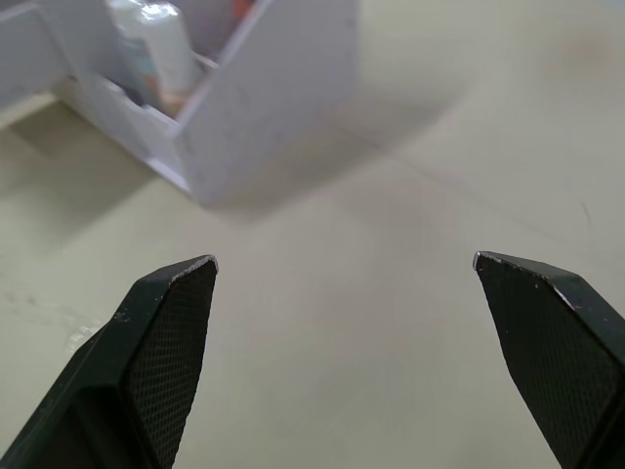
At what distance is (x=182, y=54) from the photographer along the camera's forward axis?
0.222 m

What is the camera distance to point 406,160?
30.9 centimetres

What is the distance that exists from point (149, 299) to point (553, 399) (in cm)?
7.5

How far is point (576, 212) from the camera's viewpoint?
0.273 metres

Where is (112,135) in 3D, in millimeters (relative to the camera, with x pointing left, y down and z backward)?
(170, -81, -323)

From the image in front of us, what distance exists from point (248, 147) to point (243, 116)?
0.027m

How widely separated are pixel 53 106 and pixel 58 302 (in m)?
0.223

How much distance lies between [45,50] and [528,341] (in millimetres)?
323

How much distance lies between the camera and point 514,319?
83 mm

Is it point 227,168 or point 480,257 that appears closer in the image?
point 480,257

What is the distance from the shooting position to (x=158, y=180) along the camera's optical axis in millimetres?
303

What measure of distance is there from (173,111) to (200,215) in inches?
2.91

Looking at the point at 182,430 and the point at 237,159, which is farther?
the point at 237,159

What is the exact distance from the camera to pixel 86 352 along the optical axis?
2.33 inches

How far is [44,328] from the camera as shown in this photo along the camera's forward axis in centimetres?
23.0

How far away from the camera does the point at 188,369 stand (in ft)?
0.255

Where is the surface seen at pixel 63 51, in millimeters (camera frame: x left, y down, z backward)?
(173, -124, -263)

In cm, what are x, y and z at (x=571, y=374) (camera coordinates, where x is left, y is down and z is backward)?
(-4.4, 2.4, -6.5)

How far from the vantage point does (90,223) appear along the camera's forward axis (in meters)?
0.278

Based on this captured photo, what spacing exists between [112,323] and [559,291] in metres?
0.077

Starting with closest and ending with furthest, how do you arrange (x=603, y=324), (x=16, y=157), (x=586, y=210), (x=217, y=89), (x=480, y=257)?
(x=603, y=324)
(x=480, y=257)
(x=217, y=89)
(x=586, y=210)
(x=16, y=157)

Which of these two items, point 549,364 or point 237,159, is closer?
point 549,364

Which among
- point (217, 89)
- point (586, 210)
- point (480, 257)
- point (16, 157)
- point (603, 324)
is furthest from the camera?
point (16, 157)
